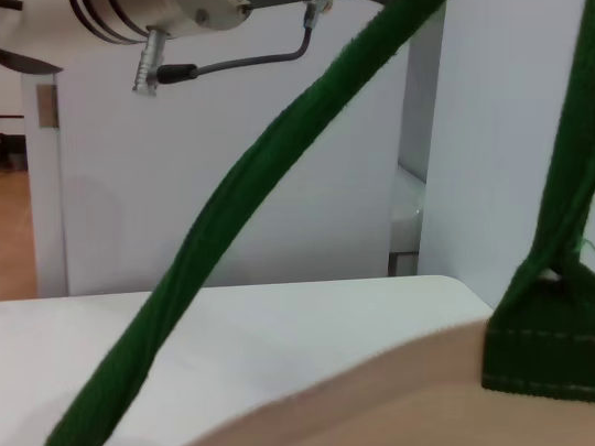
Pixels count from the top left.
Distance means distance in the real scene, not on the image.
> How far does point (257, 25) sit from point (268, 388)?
37.7 cm
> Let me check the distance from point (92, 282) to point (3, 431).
27.4 cm
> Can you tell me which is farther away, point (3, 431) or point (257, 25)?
point (257, 25)
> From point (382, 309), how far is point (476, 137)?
22.8 cm
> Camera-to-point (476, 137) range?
75.8 cm
